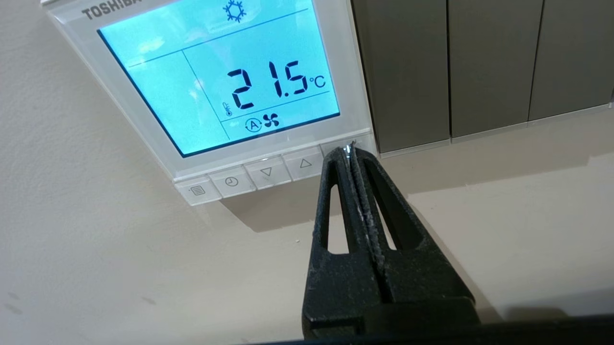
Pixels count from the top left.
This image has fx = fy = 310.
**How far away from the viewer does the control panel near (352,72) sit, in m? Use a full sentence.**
In this image, the depth of the control panel near (352,72) is roughly 0.098m.

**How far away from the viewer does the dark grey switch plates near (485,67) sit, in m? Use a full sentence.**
In this image, the depth of the dark grey switch plates near (485,67) is roughly 0.101m.

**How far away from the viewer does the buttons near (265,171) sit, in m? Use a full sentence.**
In this image, the depth of the buttons near (265,171) is roughly 0.121m.

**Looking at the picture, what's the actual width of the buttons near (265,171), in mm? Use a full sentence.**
The span of the buttons near (265,171) from edge to edge is 15mm.

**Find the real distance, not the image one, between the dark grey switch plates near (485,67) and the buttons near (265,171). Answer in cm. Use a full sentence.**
Measured point to point, the dark grey switch plates near (485,67) and the buttons near (265,171) are 8.5cm apart.

